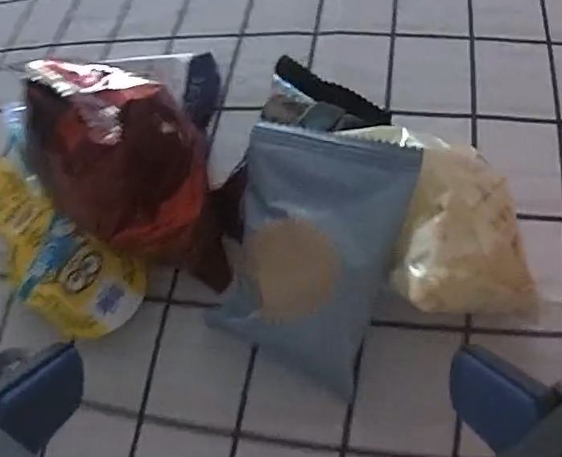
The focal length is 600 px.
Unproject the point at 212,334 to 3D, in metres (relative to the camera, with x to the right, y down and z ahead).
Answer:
(-0.026, 0.041, 0.227)

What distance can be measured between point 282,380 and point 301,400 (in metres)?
0.01

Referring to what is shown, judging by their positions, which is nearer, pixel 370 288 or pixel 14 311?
pixel 370 288

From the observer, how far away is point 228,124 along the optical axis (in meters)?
0.27

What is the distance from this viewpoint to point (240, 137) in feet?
0.88

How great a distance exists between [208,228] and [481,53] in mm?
151

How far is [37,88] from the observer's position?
0.608 feet

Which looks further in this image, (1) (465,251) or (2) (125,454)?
(2) (125,454)

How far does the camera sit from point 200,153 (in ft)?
0.72

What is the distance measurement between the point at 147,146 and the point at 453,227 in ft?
0.32

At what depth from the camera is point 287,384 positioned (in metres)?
0.21

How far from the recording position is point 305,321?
0.20 m

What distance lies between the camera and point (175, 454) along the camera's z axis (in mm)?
208

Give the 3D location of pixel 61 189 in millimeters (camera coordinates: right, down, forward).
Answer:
(-73, -13, 191)

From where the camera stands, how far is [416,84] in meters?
0.26

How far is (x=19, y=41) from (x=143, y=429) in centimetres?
25.2

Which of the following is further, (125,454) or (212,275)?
(212,275)

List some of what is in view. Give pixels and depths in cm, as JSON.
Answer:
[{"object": "pale yellow bag", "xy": [460, 242], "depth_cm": 17.7}, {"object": "brown chip bag", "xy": [121, 169], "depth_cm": 18.1}, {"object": "grey-blue cookie packet", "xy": [316, 250], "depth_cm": 19.5}]
